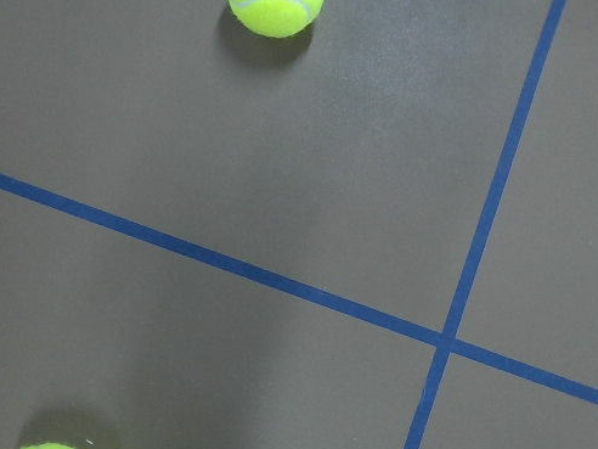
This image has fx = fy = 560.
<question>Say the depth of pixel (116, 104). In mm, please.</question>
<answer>about 408 millimetres</answer>
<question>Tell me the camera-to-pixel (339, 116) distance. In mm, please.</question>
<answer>about 409 millimetres</answer>
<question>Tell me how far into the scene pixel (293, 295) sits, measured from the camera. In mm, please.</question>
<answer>about 393 millimetres</answer>
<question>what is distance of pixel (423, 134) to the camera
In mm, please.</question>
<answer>about 408 millimetres</answer>
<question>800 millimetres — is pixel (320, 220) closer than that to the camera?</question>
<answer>yes</answer>
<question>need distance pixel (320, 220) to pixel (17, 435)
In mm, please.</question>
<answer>about 249 millimetres</answer>
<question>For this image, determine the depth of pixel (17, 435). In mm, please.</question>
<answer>about 379 millimetres</answer>
